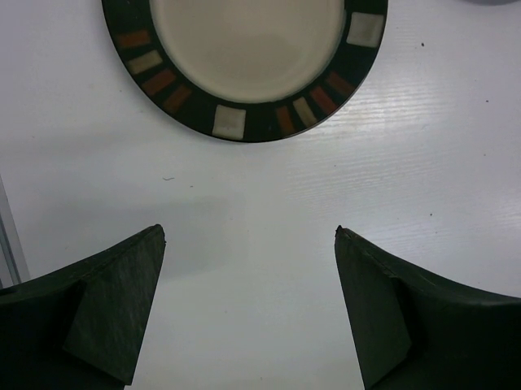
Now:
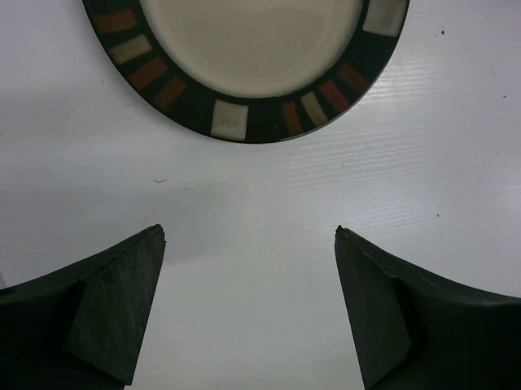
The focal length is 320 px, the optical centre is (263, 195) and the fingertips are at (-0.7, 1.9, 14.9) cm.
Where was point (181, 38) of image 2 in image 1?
[187, 52]
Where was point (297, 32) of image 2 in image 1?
[288, 46]
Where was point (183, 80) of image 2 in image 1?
[189, 87]
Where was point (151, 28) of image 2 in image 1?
[162, 45]
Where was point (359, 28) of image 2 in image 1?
[343, 41]
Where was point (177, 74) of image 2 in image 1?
[183, 83]
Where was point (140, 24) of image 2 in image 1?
[153, 42]
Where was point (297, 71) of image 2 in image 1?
[289, 80]
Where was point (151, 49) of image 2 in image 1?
[162, 62]
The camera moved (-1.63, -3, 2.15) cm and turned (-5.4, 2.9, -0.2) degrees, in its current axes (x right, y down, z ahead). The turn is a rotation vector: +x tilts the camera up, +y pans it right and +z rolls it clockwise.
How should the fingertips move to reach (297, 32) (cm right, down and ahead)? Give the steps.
Same point in image 1: (288, 46)
Lens distortion: small
Corrected for the turn = (288, 46) rotated by (5.4, -2.9, 0.2) degrees = (273, 8)
Shift in x = 273 − 297 = -24 px
Pixels from centre = 273 − 263 = 10 px
Depth = (focal length × move right − pixels from centre × move ahead) / shift = (320 × (-1.63) − 10 × 2.15) / (-24) = (-521.6 − 21.5) / (-24) = -543.1 / (-24) = 22.6 cm
Right of the camera = (x − centre x) × depth / focal length = (297 − 263) × 22.6 / 320 = 2.4 cm
Down from the camera = (y − centre y) × depth / focal length = (32 − 195) × 22.6 / 320 = -11.5 cm
From the fingertips = (right, down, depth) − fingertips = (2.4, -11.5, 22.6) − (-0.7, 1.9, 14.9) = (3.1, -13.4, 7.7) cm
If I closed now, would that point be between the fingertips? no
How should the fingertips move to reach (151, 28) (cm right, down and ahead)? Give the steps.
Same point in image 1: (162, 45)
Lens distortion: small
Corrected for the turn = (162, 45) rotated by (5.4, -2.9, 0.2) degrees = (139, 3)
Shift in y = 3 − 28 = -25 px
Pixels from centre = 3 − 195 = -192 px
Depth = (focal length × move down − pixels from centre × move ahead) / shift = (320 × (-3) − (-192) × 2.15) / (-25) = (-960 − (-412.8)) / (-25) = -547.2 / (-25) = 21.9 cm
Right of the camera ≈ -7.8 cm
Down from the camera ≈ -11.6 cm
From the fingertips = (right, down, depth) − fingertips = (-7.8, -11.6, 21.9) − (-0.7, 1.9, 14.9) = (-7.1, -13.5, 7.0) cm
If I closed now, would that point be between the fingertips? no
